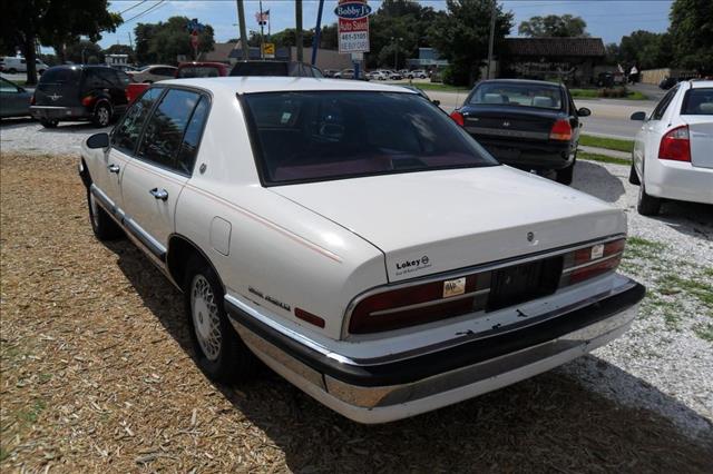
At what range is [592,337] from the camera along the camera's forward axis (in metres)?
2.71

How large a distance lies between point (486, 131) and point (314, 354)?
643 centimetres

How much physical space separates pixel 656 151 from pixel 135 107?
17.2ft

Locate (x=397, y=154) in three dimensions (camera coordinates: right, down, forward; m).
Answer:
(0.23, -0.46, 3.27)

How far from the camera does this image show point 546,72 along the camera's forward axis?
61656 millimetres

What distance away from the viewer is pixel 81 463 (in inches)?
102

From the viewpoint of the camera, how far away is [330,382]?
2.18m

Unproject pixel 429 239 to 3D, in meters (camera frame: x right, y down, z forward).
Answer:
(0.28, 0.01, 2.22)

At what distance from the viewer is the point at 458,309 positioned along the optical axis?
2.35 metres

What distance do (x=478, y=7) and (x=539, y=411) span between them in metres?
55.4

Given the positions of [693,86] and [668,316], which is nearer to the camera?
[668,316]

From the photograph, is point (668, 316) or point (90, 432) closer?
point (90, 432)

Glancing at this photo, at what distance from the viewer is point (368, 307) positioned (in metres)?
2.15

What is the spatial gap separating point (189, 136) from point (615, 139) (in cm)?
1390

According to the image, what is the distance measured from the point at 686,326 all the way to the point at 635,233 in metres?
2.34

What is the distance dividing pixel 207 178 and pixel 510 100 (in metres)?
6.75

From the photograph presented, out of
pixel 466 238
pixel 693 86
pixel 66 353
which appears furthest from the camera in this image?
pixel 693 86

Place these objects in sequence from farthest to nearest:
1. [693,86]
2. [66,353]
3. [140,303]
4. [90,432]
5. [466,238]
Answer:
1. [693,86]
2. [140,303]
3. [66,353]
4. [90,432]
5. [466,238]

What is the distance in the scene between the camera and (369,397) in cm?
214

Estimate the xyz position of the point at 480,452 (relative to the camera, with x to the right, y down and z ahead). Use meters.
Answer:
(0.57, 0.99, 2.69)

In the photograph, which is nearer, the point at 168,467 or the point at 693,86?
the point at 168,467

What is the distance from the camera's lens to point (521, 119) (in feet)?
25.6

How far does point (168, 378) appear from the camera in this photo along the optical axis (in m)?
3.25
